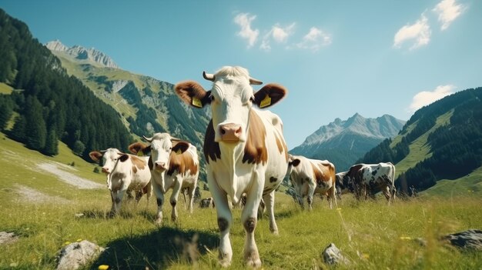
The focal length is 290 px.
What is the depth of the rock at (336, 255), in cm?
379.7
